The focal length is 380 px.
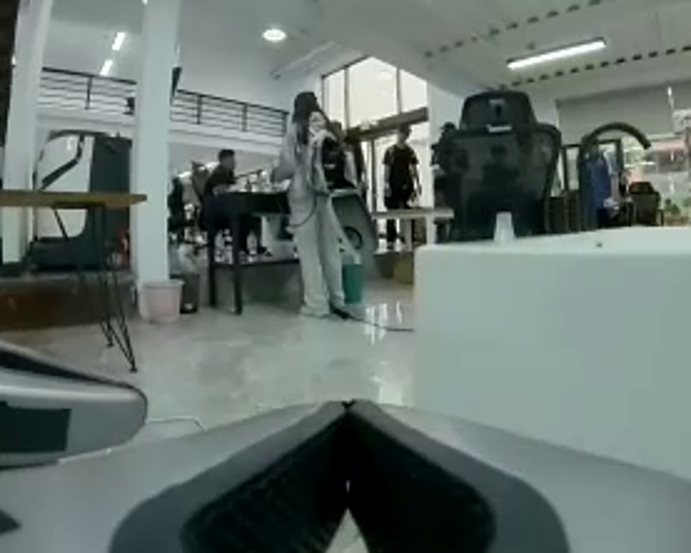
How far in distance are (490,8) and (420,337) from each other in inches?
165.46

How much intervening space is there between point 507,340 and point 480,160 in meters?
1.304

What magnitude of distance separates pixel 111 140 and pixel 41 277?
3.875ft

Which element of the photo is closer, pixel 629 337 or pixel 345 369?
pixel 629 337

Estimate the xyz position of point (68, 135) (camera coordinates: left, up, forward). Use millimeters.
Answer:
(2104, 1002, 2323)

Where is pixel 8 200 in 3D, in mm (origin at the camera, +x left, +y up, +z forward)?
(1277, 245, 1121)

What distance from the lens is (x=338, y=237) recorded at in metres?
2.549

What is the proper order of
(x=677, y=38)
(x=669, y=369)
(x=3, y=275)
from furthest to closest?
(x=677, y=38) > (x=3, y=275) > (x=669, y=369)

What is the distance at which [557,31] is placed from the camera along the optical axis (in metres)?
3.256

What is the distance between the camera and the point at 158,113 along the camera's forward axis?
7.616ft

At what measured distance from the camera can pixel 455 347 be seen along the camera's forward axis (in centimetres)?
40.8

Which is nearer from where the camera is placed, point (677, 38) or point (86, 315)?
point (86, 315)

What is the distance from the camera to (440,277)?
412 mm

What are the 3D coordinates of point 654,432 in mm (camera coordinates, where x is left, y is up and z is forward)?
(-259, -141, 261)

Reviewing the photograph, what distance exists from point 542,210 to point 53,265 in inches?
120.61

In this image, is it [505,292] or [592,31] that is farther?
[592,31]

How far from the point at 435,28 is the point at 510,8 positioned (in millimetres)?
886

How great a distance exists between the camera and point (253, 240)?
296.2cm

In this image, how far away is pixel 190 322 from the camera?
7.744 ft

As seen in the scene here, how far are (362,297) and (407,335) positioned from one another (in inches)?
45.27

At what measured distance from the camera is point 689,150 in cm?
358.9

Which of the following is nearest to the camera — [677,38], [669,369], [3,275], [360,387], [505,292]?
[669,369]

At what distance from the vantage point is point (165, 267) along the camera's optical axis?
97.26 inches
